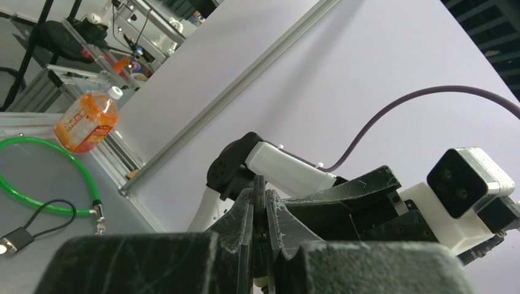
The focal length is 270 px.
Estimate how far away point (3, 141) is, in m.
0.553
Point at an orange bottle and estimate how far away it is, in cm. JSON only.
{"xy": [85, 124], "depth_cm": 64.5}
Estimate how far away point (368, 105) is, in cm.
63.8
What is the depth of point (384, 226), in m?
0.211
